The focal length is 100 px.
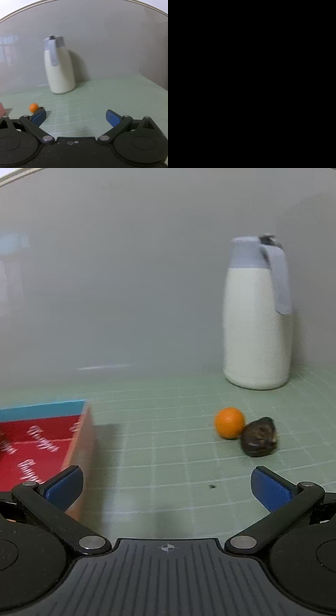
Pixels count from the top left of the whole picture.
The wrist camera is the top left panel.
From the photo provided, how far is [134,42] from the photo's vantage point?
52.1 cm

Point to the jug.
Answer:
(59,64)

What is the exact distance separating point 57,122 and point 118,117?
0.719 feet

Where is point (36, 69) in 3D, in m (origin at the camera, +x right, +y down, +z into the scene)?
(-0.278, -0.090, 0.508)

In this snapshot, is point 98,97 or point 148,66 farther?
point 148,66

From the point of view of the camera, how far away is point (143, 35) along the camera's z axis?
0.508 meters

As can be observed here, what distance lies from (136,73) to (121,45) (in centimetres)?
21.9

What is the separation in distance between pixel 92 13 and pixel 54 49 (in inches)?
13.30

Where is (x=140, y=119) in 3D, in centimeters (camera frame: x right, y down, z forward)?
(16.1, 9.7, 22.4)

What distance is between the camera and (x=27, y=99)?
430mm

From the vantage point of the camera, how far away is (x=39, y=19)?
0.415 m

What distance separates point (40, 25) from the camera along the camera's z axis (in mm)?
427

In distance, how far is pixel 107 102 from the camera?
0.331m

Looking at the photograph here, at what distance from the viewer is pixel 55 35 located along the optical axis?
18.23 inches

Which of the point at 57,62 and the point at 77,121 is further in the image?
the point at 57,62

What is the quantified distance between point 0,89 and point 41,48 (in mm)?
446

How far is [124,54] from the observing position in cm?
54.1

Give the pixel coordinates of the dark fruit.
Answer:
(41,108)

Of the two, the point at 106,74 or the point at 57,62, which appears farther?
the point at 106,74

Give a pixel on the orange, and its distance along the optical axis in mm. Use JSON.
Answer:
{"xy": [33, 107], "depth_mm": 296}
